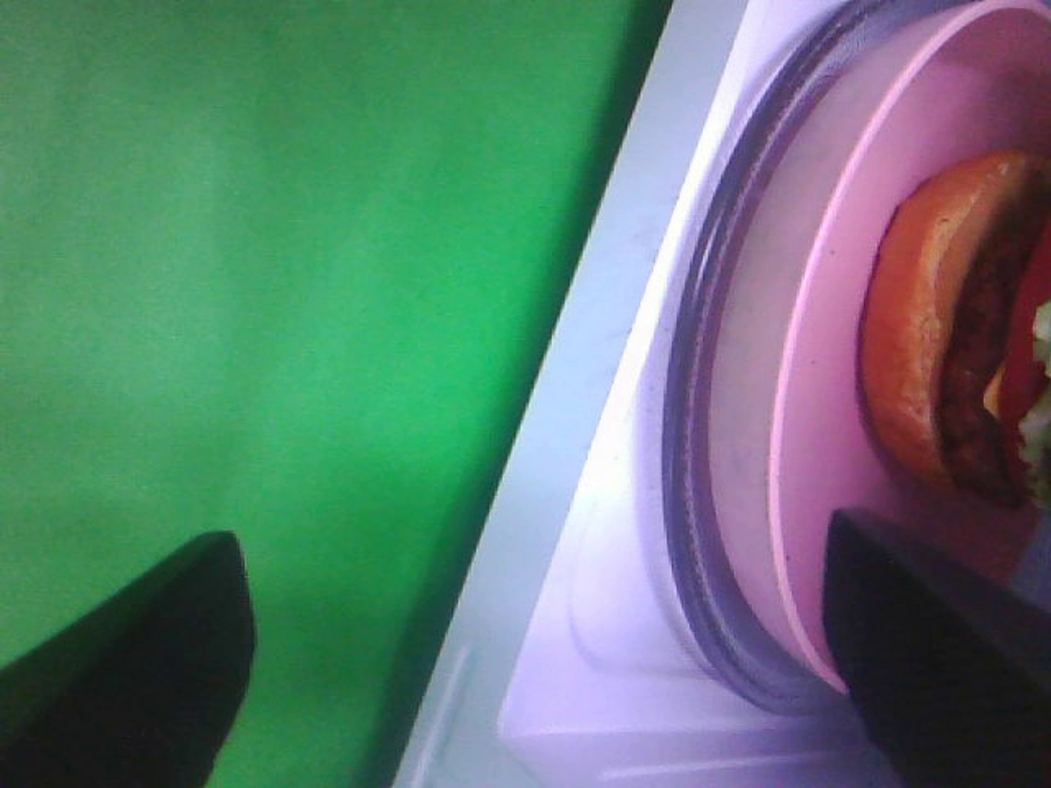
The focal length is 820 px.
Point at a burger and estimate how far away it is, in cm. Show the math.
Location: (958, 304)
Edges: (955, 164), (955, 488)
Apparent size = 488 − 164 = 324 px
Real size ≈ 9.9 cm
Depth = focal length × real size ÷ apparent size = 820 × 9.9 ÷ 324 = 25.1 cm
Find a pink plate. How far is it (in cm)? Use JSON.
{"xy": [958, 89], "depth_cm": 25.0}
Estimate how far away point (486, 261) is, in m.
0.233
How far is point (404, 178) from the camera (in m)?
0.212
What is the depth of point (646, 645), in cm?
23.4
